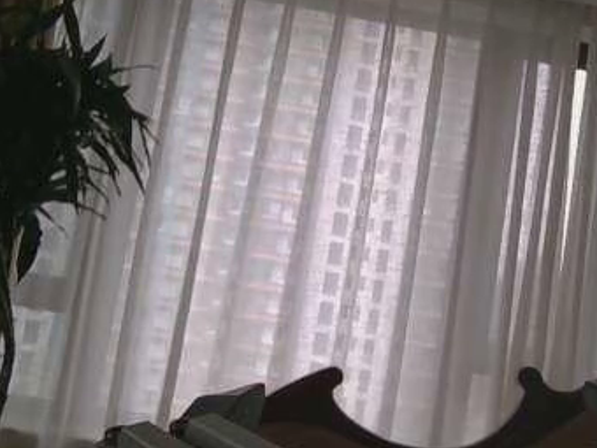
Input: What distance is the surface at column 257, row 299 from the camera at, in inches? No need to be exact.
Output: 97 inches
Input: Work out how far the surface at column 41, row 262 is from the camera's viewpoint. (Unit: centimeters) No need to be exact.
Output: 251 centimeters
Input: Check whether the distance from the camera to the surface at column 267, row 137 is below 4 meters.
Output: yes
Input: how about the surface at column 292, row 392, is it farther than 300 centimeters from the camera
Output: no
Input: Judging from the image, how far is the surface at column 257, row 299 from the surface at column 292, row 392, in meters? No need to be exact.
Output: 0.62 meters
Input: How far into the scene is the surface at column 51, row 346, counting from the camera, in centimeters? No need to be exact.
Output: 249 centimeters
